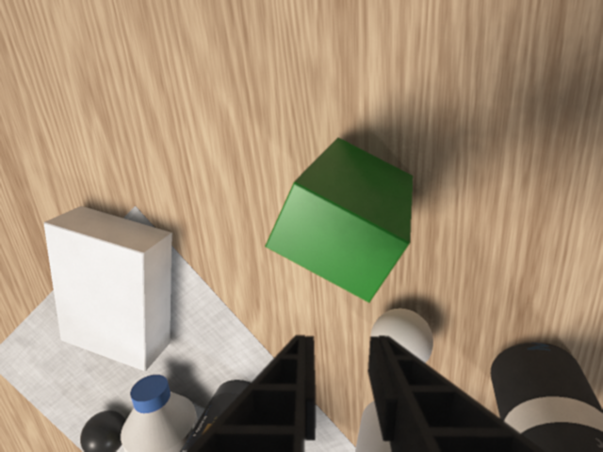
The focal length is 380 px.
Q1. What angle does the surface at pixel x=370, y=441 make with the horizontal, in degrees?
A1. 88

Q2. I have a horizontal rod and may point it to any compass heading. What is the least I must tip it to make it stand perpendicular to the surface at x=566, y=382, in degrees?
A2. 0

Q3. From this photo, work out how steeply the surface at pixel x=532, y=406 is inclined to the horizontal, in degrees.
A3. 90

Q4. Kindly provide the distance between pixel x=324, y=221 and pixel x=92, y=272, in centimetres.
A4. 21.1

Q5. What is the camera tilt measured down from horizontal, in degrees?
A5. 62

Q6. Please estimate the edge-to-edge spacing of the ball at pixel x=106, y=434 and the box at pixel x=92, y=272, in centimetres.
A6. 10.7

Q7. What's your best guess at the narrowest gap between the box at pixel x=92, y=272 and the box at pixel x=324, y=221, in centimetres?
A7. 12.1

